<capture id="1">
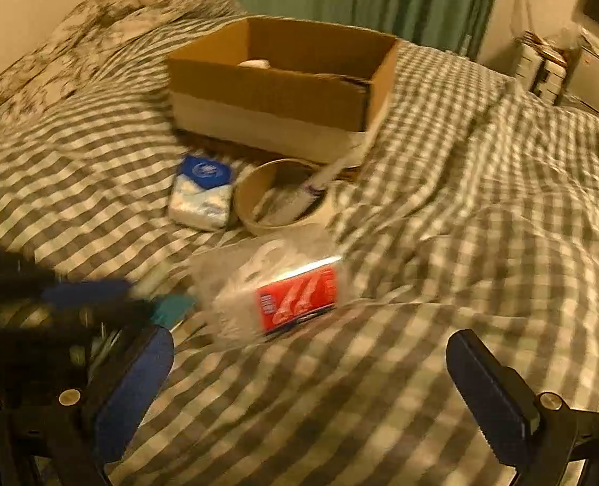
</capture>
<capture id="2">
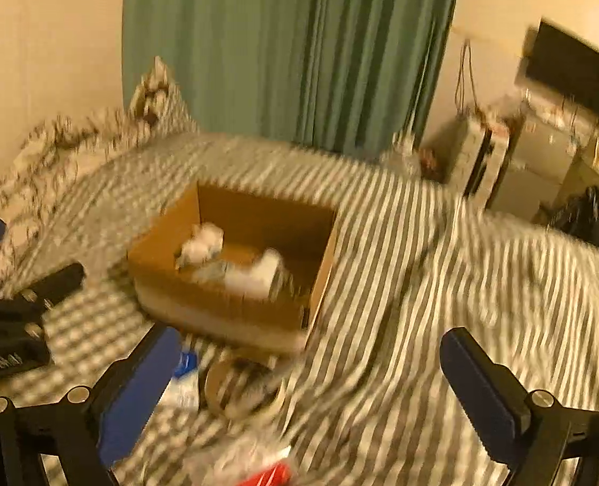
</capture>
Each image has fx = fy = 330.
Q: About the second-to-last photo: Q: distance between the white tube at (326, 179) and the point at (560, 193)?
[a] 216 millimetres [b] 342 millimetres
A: a
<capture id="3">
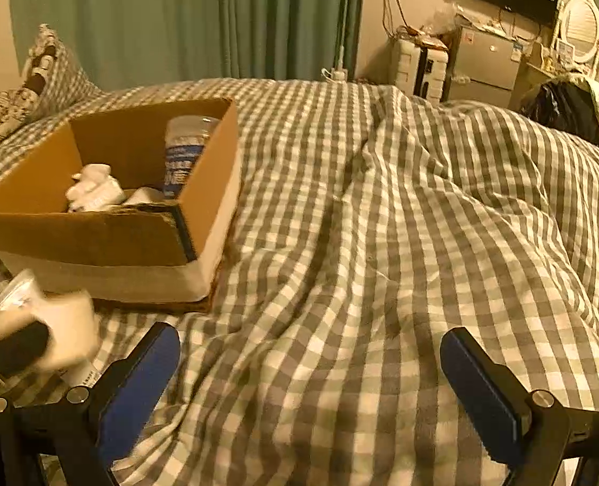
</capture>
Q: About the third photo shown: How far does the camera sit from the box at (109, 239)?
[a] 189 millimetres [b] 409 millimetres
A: a
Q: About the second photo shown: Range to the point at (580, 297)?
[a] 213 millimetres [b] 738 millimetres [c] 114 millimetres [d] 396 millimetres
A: d
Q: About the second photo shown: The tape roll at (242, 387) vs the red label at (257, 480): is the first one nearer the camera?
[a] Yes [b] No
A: b
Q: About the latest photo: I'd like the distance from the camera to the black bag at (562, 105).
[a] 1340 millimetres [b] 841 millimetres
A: b
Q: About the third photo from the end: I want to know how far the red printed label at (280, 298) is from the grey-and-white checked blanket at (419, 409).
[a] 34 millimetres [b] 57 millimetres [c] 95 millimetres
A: c
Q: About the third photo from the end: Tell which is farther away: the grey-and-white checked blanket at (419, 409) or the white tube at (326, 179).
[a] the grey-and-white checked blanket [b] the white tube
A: b
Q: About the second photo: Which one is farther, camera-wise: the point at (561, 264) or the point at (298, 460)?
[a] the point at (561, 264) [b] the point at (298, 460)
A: a
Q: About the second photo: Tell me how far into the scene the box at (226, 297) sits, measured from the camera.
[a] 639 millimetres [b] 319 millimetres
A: b
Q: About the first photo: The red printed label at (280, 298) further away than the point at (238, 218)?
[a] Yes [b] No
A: b
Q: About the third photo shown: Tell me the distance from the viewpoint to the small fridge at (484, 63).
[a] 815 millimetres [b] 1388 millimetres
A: b
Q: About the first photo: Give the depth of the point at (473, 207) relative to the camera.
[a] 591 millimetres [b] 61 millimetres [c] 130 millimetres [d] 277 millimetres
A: d
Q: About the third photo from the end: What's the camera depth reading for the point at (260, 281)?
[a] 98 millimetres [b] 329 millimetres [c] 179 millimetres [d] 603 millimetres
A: c
